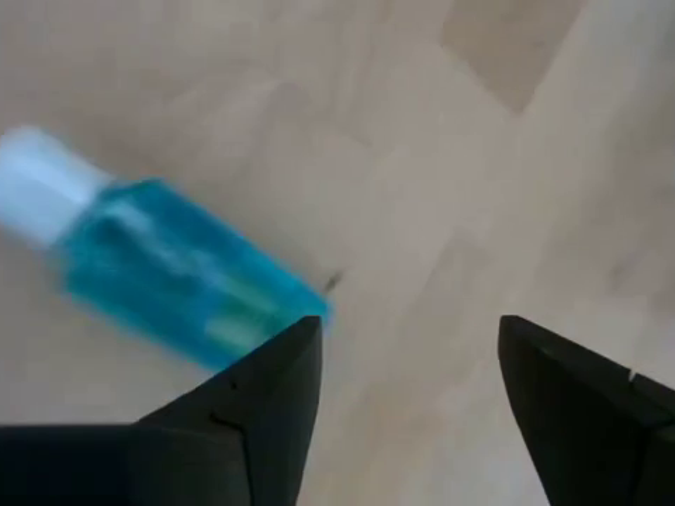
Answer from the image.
From where the picture was taken, the spot at pixel column 10, row 315 is about 0.121 m away.
The distance from the camera to the spot at pixel column 94, row 158 is 0.123 m.
The range from the camera to the spot at pixel column 18, row 99 is 0.114 m.
The spot at pixel column 256, row 340 lies at a distance from the spot at pixel column 661, row 243 of about 0.225 m.
In terms of distance to the camera, between the spot at pixel column 256, row 340 and the spot at pixel column 532, row 406 the larger belongs to the spot at pixel column 256, row 340.
The estimated distance from the spot at pixel column 532, row 406 to the spot at pixel column 94, row 158 is 0.121 m.
The spot at pixel column 18, row 99 and the spot at pixel column 153, row 259 are 0.051 m apart.
In the depth comparison of the spot at pixel column 153, row 259 and the spot at pixel column 661, row 243, the closer one is the spot at pixel column 153, row 259.
